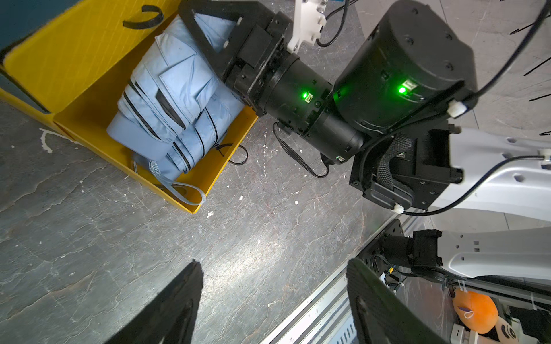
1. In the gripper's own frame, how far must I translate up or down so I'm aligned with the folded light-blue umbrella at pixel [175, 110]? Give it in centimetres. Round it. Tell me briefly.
It's 5 centimetres up in the gripper's frame.
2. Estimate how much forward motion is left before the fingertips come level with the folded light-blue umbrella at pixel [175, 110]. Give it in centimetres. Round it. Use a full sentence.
The approach depth from the fingertips to the folded light-blue umbrella at pixel [175, 110] is about 12 centimetres.
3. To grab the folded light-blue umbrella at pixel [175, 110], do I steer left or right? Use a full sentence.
With the gripper as reference, the folded light-blue umbrella at pixel [175, 110] sits to the left.
